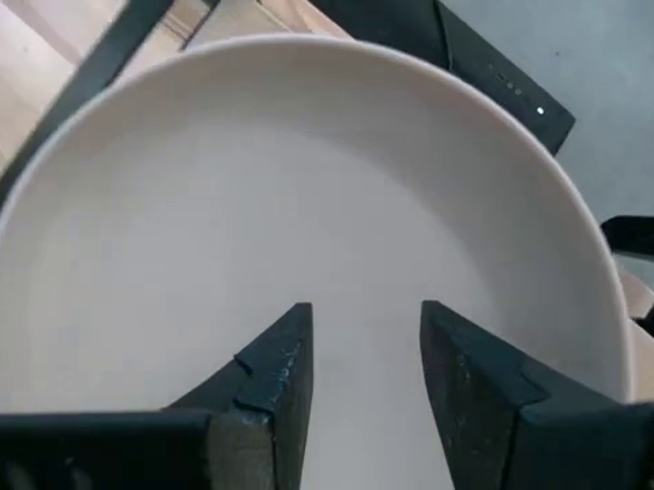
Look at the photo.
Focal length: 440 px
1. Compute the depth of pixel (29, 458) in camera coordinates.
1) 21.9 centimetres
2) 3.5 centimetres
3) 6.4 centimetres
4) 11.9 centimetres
2) 3.5 centimetres
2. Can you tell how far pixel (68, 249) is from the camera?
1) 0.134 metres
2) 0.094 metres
1) 0.134 metres
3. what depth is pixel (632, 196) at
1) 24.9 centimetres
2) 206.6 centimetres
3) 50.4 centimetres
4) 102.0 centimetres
4) 102.0 centimetres
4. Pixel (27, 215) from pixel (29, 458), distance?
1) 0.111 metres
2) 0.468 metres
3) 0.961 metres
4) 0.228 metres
1) 0.111 metres
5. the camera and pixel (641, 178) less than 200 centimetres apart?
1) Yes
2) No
1) Yes
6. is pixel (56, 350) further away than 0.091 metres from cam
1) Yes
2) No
1) Yes
